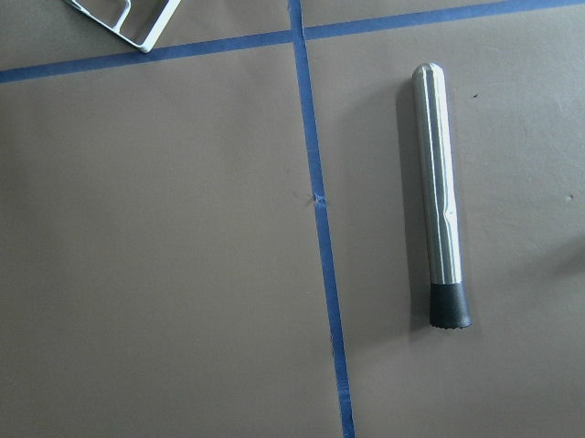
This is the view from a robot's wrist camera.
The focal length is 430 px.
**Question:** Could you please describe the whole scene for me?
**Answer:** A flat grey-brown surface is divided by crossing blue lines. A silver cylindrical tool with a black tip lies on the right side, casting a soft shadow. Part of a white, frame-like object is visible at the top left edge.

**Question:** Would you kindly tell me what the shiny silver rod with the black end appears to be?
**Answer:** It appears to be a muddler.

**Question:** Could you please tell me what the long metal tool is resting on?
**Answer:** A flat grey-brown surface

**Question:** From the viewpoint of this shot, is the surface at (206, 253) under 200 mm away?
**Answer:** No

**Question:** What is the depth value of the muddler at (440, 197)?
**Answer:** 333 mm

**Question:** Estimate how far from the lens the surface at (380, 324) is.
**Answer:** 358 mm

